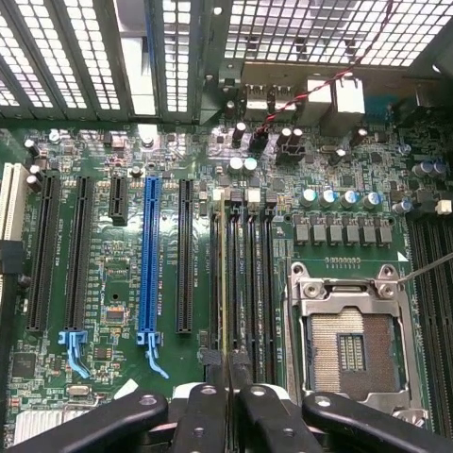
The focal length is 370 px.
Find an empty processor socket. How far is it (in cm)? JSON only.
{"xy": [352, 344], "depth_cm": 21.1}
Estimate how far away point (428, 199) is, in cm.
23.6
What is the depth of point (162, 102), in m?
0.222
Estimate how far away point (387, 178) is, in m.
0.242
